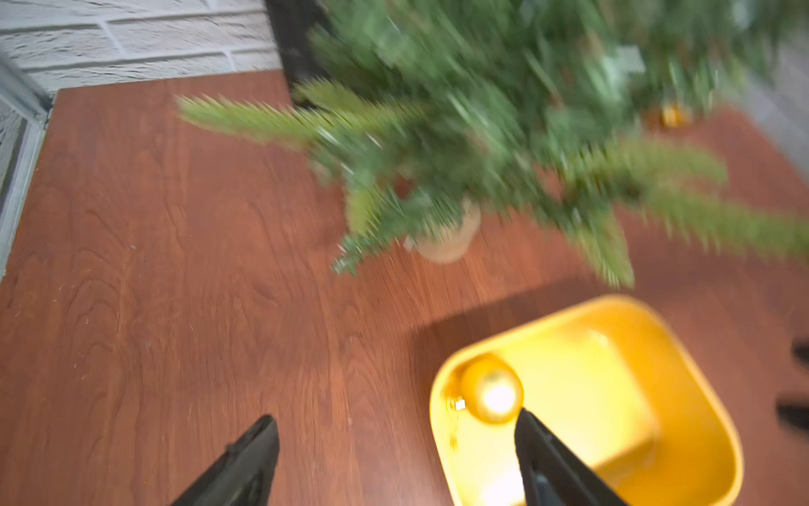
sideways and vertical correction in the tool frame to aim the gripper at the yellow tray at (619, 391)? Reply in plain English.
In the tool frame, pointing the fingers straight at the yellow tray at (619, 391) calls for a shift of 23.5cm to the right and 16.2cm down.
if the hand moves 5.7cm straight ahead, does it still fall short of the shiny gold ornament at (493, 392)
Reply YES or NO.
YES
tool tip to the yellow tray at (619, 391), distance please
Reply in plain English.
approx 32.1cm
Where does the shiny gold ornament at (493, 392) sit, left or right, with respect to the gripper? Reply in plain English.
Going by the photo, right.
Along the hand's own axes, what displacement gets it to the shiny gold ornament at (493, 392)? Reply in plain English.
Shift 8.4cm to the right, 12.2cm down and 11.2cm forward.
